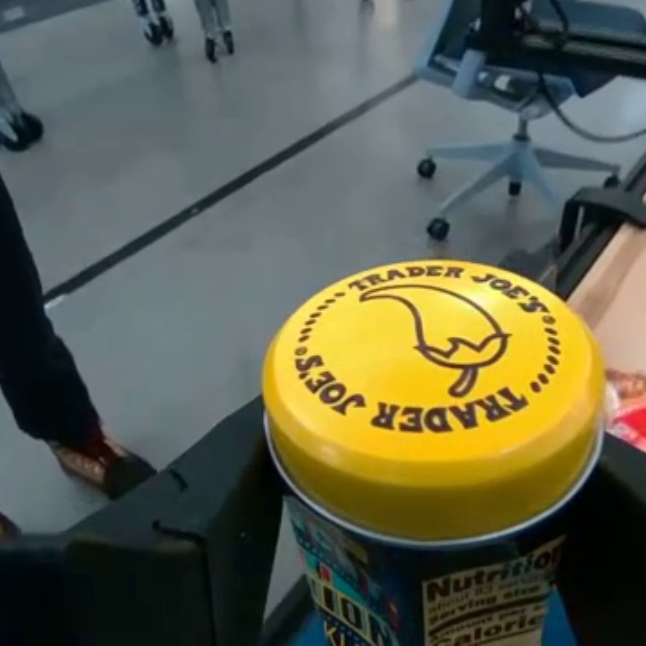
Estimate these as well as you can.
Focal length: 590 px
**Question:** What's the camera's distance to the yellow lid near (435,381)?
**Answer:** Roughly 7 cm.

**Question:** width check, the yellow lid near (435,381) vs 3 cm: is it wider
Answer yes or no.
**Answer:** Yes.

